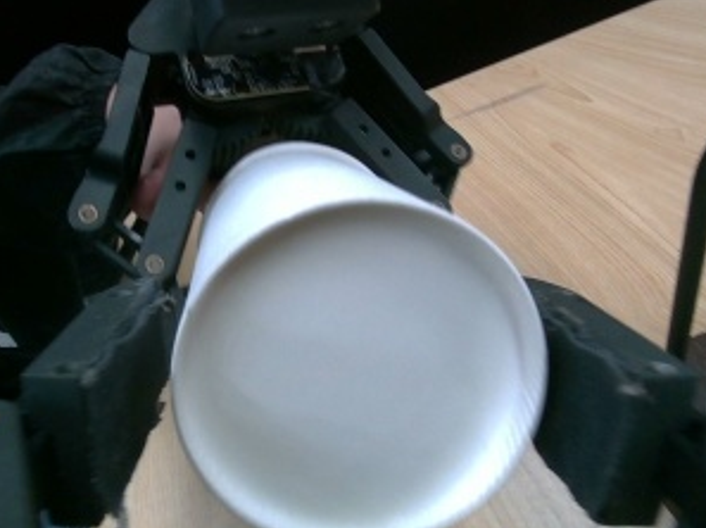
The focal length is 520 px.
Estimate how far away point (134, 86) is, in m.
0.163
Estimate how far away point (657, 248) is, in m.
0.274
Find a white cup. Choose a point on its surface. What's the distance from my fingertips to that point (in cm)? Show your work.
Where the fingertips would meet: at (329, 312), depth: about 11.2 cm
White cup: at (357, 362), depth: about 7.4 cm
Ahead = object depth - fingertip depth = 7.4 - 11.2 = -3.8 cm
Right of the fingertips: about 0.1 cm
Down from the fingertips: about 0.5 cm
Total distance = sqrt(ahead^2 + right^2 + down^2) = sqrt((-3.8)^2 + 0.1^2 + 0.5^2) = 3.8 cm
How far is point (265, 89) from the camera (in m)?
0.161
